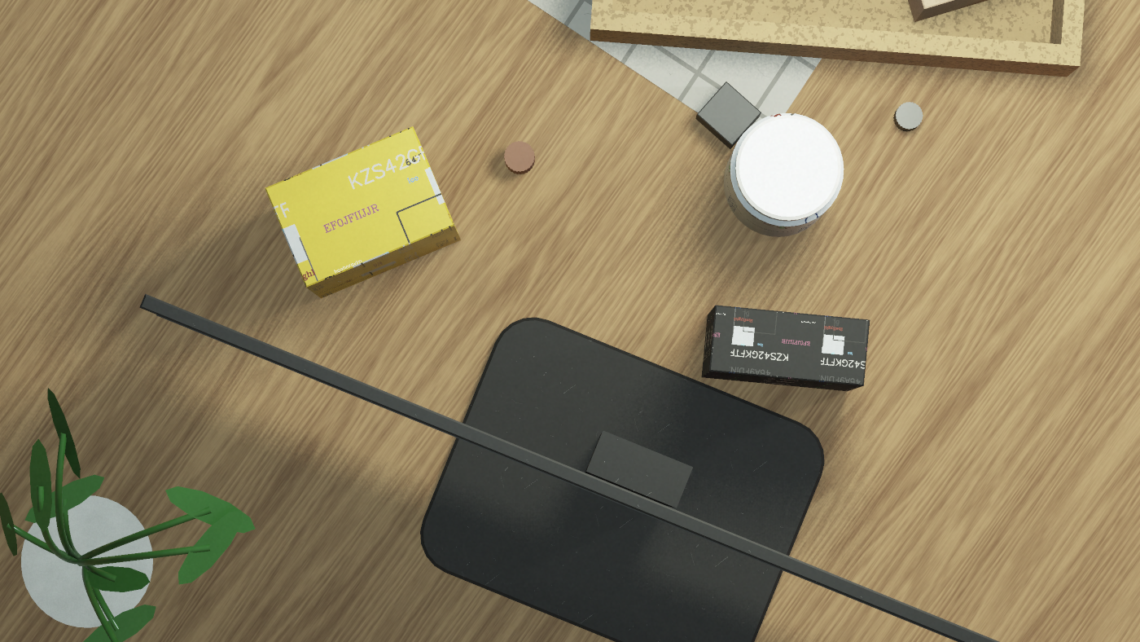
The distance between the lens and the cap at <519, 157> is 2.86 metres.
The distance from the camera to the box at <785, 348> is 2.72 metres.
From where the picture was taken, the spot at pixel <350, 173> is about 2.72 metres away.
